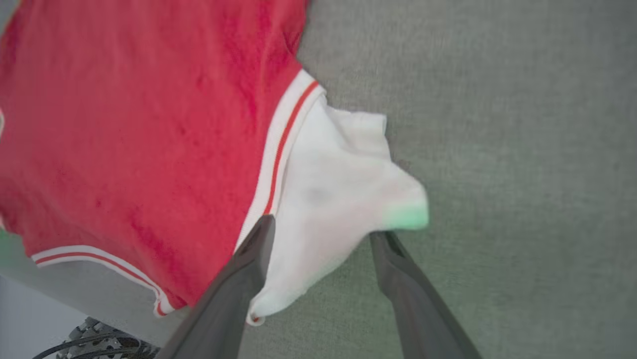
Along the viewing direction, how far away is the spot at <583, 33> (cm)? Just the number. 12.9
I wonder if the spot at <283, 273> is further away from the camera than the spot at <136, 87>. nope
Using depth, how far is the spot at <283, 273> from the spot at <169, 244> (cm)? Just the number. 9.4
